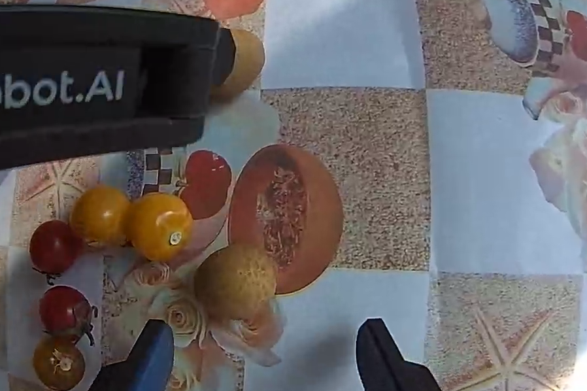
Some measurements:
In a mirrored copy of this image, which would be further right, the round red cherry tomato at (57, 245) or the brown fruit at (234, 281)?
the round red cherry tomato
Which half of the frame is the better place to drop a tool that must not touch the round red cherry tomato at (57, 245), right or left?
right
